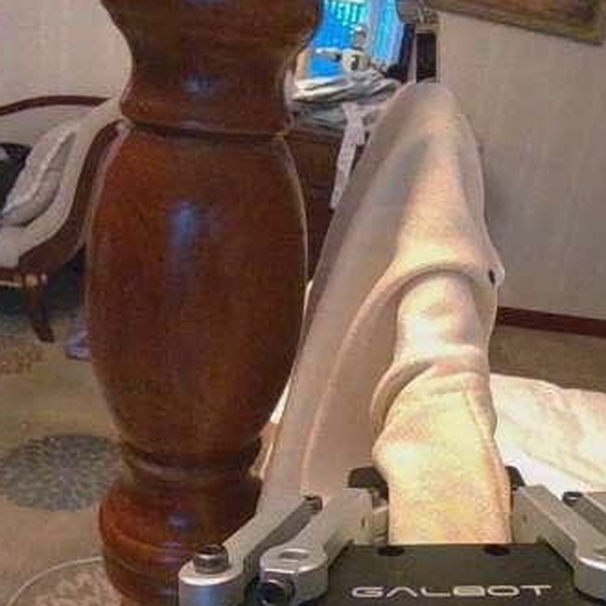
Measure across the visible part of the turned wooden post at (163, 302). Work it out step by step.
Physical size: about 7.6 cm
Opposite edges: (88, 300), (301, 308)
Size in pixels = sqrt((301 - 88)^2 + (308 - 300)^2) = 213 px
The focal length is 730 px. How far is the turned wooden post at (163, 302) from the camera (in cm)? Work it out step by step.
Distance from the camera = focal length * physical size / size in pixels = 730 * 7.6 / 213 = 26.0 cm
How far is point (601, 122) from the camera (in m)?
3.415
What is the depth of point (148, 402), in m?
0.266
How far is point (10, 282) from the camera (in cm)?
259.9
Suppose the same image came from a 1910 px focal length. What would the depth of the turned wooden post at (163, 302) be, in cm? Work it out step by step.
Distance from the camera = focal length * physical size / size in pixels = 1910 * 7.6 / 213 = 68.2 cm
